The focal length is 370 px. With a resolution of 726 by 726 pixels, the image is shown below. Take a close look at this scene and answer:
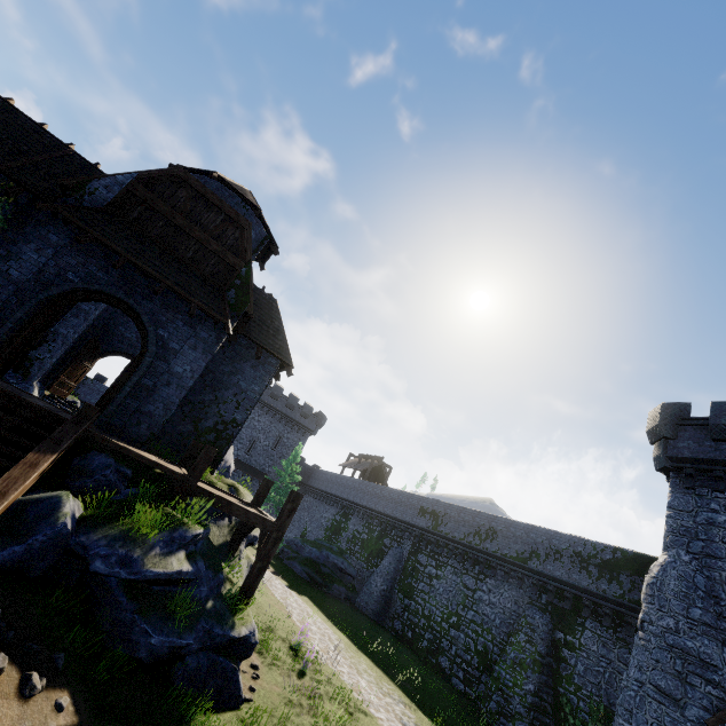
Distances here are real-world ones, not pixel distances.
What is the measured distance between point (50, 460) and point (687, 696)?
20.6 meters

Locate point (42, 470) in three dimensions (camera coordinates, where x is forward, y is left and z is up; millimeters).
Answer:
(7176, 6307, -2110)

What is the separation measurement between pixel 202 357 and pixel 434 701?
60.1ft

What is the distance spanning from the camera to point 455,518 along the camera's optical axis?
2877 cm

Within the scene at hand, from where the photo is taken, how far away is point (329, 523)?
1692 inches

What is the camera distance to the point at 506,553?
2393 centimetres

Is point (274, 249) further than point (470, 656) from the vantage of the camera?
No

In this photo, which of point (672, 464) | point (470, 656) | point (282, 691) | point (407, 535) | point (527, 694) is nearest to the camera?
point (282, 691)

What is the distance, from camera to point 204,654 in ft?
27.3

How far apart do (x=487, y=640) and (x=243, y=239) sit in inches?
1030

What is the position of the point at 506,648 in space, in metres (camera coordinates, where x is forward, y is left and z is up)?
(20.07, -7.85, -15.68)

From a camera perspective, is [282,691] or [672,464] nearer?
[282,691]

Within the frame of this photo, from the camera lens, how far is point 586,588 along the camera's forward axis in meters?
19.4

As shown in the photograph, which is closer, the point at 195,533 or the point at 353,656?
the point at 195,533

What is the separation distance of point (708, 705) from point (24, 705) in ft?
62.8

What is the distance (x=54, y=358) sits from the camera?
17.5 m

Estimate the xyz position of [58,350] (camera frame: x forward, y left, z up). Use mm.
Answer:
(17376, 14490, 564)

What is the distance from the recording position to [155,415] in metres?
11.9

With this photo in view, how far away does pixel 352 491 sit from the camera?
42.2 meters

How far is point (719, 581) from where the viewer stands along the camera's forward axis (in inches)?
555

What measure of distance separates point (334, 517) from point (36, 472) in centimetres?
3954

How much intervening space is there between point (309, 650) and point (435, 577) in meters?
16.1

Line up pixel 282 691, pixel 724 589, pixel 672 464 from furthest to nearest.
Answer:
pixel 672 464, pixel 724 589, pixel 282 691
